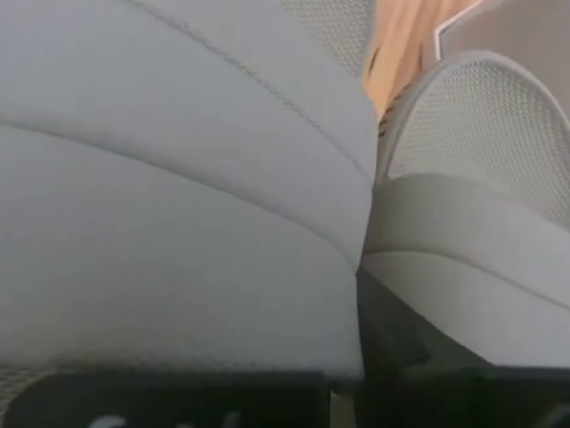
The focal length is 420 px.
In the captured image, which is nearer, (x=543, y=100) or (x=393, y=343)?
(x=393, y=343)

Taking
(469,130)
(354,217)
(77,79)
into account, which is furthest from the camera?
(469,130)

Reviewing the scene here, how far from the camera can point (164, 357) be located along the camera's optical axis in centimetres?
5.0

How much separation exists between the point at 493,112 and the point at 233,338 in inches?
4.90

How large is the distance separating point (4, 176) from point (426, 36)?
34.1cm

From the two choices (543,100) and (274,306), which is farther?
(543,100)

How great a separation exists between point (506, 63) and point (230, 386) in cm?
14.3

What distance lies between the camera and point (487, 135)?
139 millimetres

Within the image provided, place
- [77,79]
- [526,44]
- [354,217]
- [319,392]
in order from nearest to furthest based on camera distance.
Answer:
[319,392] → [77,79] → [354,217] → [526,44]

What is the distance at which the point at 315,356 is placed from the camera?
6.2 cm

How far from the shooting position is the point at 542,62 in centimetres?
22.7

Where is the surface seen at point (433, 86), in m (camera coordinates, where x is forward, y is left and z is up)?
(0.128, -0.047, 0.040)

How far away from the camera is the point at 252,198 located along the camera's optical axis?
6.4 cm

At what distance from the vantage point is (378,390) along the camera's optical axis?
6.9 cm

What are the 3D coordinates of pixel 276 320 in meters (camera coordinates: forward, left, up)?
(0.061, 0.001, -0.016)

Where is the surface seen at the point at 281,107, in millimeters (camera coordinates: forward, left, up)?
(69, 0, 18)

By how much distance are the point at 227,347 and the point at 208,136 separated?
1.17 inches

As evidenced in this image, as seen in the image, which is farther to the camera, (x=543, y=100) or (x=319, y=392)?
(x=543, y=100)

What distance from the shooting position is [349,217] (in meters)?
0.078

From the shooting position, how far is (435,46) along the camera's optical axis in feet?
1.015

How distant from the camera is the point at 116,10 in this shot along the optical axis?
0.192ft

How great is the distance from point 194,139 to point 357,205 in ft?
0.115

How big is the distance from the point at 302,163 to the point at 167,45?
2.8 cm
